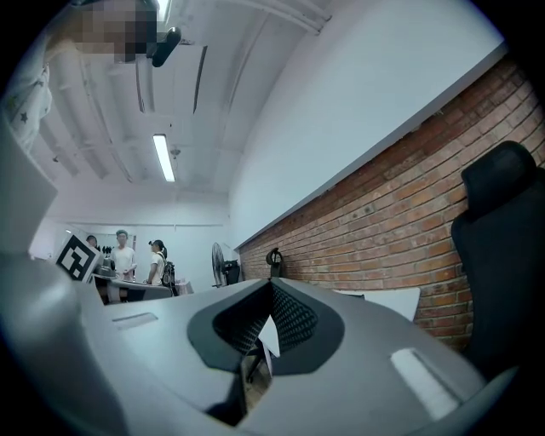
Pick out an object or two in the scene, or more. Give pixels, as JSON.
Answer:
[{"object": "table", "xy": [390, 301]}]

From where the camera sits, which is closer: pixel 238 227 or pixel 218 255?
pixel 218 255

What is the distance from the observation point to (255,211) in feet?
5.499

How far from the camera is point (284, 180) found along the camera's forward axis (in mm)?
1077

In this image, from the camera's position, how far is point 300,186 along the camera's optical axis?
2.974 ft

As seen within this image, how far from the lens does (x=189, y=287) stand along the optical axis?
220.2 centimetres

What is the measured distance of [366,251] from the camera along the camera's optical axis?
606 millimetres

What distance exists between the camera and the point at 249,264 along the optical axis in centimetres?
229.6

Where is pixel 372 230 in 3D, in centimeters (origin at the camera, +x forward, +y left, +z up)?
(58.4, -52.8, -7.5)

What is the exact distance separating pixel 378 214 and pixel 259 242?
62.73 inches

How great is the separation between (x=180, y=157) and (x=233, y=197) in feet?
4.549

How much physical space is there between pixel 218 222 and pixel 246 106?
259.6 cm

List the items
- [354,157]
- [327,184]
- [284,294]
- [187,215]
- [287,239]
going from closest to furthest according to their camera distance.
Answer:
1. [284,294]
2. [354,157]
3. [327,184]
4. [287,239]
5. [187,215]

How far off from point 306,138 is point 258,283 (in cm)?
98.1

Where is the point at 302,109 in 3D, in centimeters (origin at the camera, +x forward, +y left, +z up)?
(83.3, -23.3, 84.5)

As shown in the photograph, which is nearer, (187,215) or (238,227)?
(238,227)

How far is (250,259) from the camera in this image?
2.252m

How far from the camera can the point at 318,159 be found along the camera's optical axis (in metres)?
0.748
